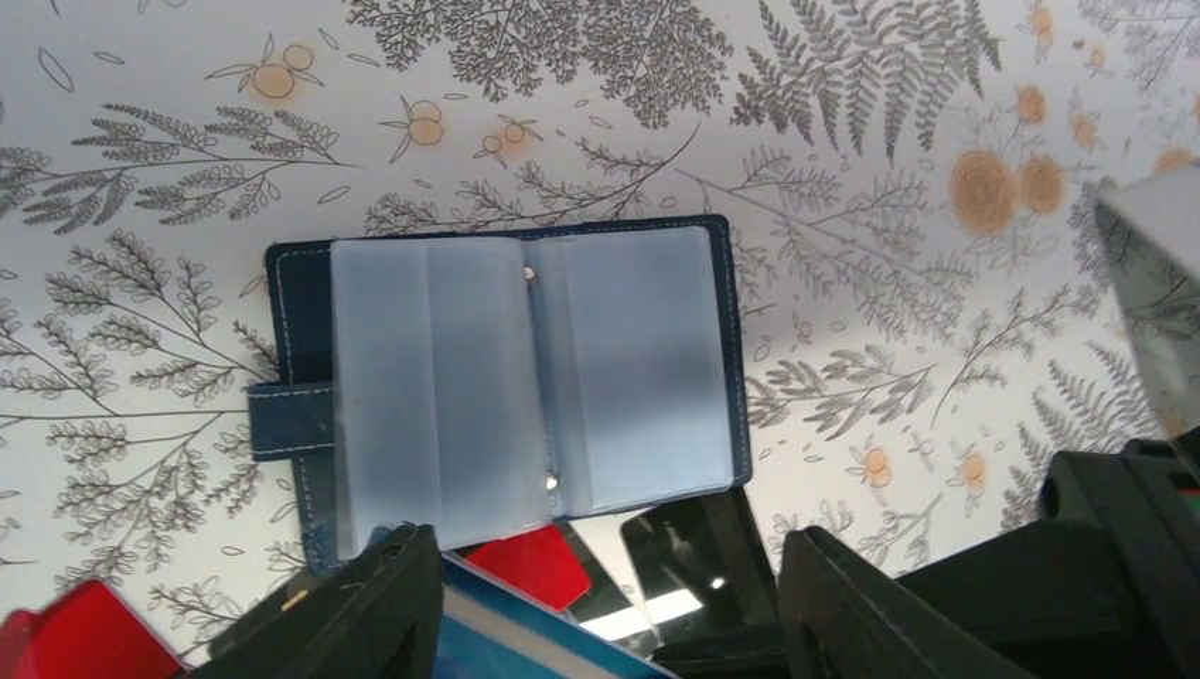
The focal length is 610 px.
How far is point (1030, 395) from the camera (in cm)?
29.7
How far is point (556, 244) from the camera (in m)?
0.209
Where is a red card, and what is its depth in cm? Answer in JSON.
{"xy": [531, 559], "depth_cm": 21.4}
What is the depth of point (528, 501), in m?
0.201
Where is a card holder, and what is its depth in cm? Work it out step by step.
Position in the image: (539, 343)
Edges: (251, 411), (740, 372)
Span in pixels = √((740 − 251)² + (411 − 372)²) = 491 px
Real span ≈ 16.4 cm
Distance from the camera = focal length × real span ÷ span in pixels = 610 × 16.4 ÷ 491 = 20.4 cm
